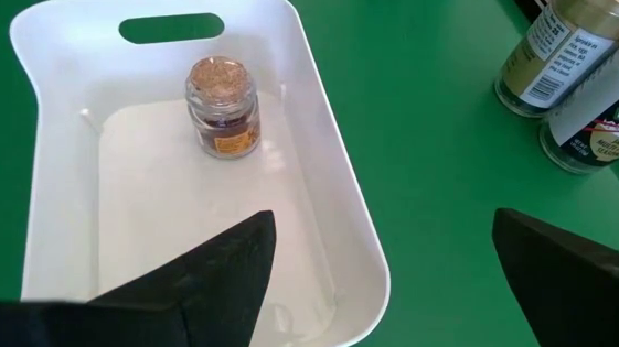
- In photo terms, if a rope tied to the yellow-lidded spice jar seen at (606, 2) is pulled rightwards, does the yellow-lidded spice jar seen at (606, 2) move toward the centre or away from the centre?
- away from the centre
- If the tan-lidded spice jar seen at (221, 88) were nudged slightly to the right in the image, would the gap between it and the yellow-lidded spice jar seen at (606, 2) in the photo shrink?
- yes
